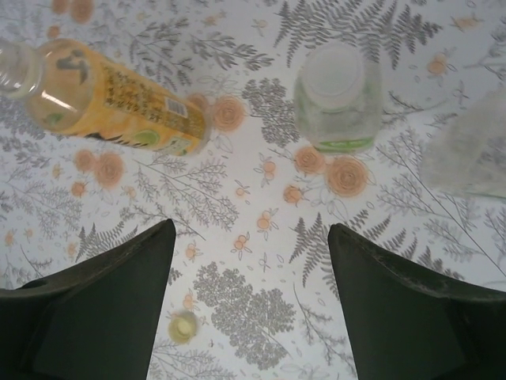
[request] The slim bottle located at (76, 93), left or right of the fingertips, and how much (centimeters)? Leave out the unit. Use signs: + is right.
[reply] -10.9
[request] What distance along the pointing axis separates the jaws from the slim bottle located at (76, 93) (centimeters)? Leave out the unit.
[reply] 8.6
